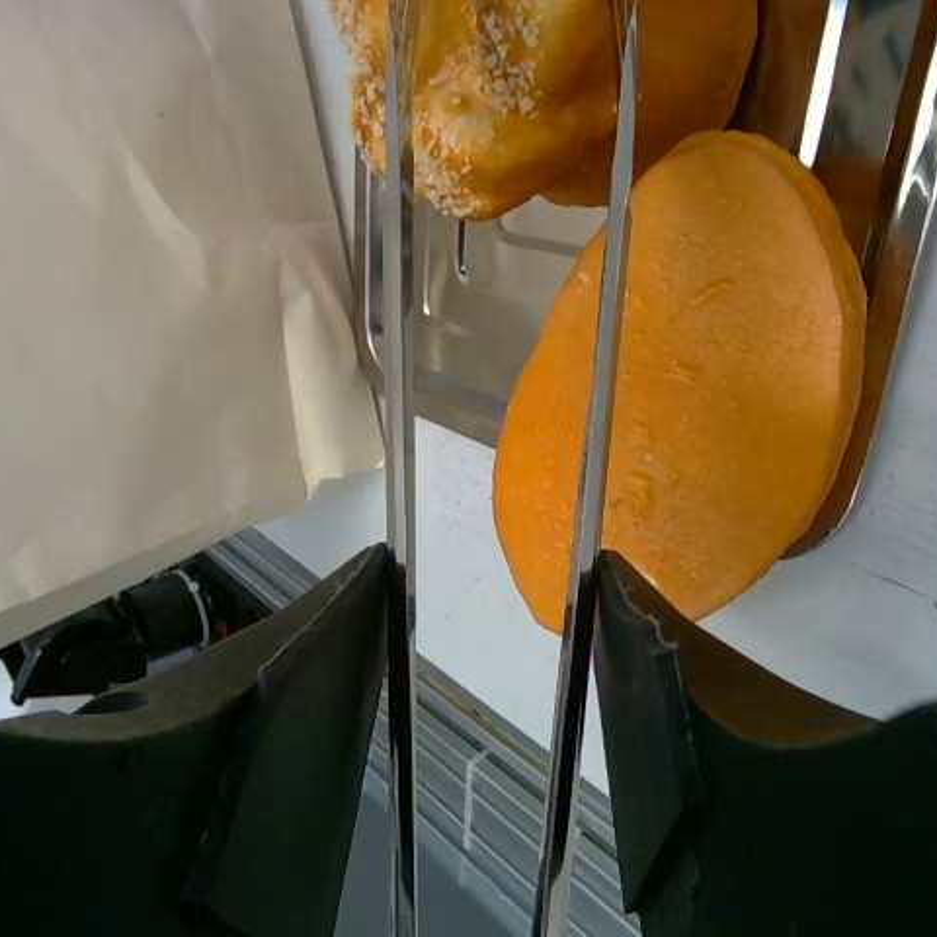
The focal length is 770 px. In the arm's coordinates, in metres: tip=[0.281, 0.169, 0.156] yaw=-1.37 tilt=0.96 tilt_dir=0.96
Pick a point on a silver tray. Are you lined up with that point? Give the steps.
Silver tray: pixel (859, 82)
Spot straight below the gripper: (716, 489)
Offset right in the picture ≈ 0.007 m
Offset up in the picture ≈ 0.109 m
Picture right, in the arm's axes = (cos(yaw), sin(yaw)) = (cos(-1.37), sin(-1.37)) = (0.199, -0.980)
Picture up, in the arm's axes = (-sin(yaw), cos(yaw)) = (0.980, 0.199)
Move = offset right * picture right + offset up * picture up = 0.007 * (0.199, -0.980) + 0.109 * (0.980, 0.199) = (0.108, 0.015) m
Goal = tip + move = (0.281, 0.169) + (0.108, 0.015) = (0.389, 0.184) m
Length of the move = sqrt(0.108^2 + 0.015^2) = 0.109 m
Lined up (within 0.02 m)? 0.109 >= 0.02, so no
